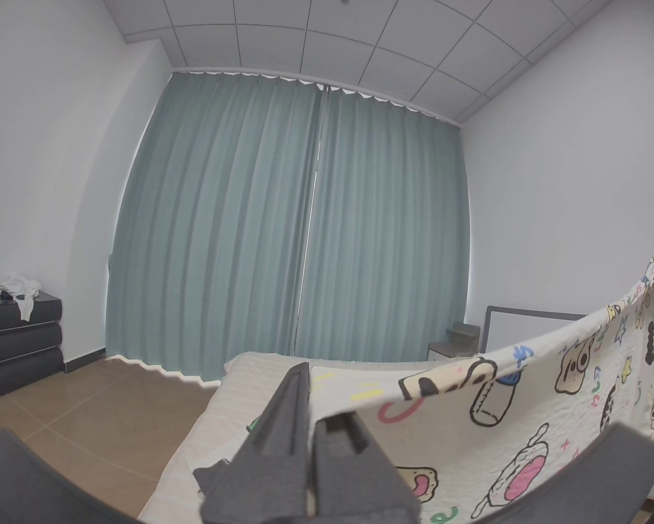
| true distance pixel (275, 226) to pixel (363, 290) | 2.9 ft |
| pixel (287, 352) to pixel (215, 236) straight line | 3.5 ft |
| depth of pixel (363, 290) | 6.0 ft |
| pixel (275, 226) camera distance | 5.6 ft |
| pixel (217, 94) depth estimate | 5.4 ft |
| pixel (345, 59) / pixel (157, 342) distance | 9.8 ft |
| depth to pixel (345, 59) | 5.2 ft |
